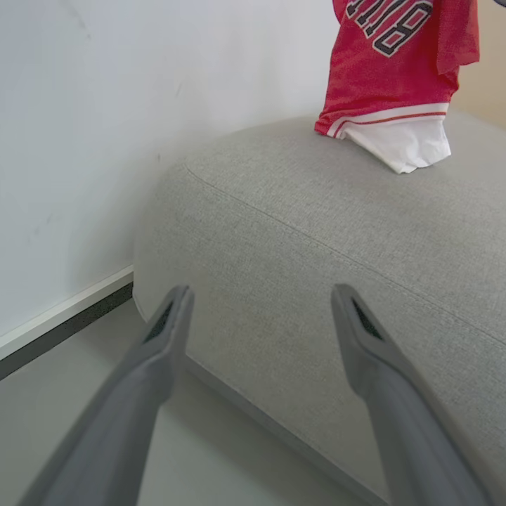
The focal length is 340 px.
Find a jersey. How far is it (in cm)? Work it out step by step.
Position in the image: (393, 64)
Edge pixels: (329, 71), (457, 89)
Apparent span = sqrt((457 - 329)^2 + (89 - 71)^2) = 129 px
Real span ≈ 14.3 cm
Depth = focal length * real span / apparent span = 340 * 14.3 / 129 = 37.7 cm
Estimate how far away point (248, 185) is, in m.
0.35
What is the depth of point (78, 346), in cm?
54.0
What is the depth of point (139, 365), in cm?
7.6
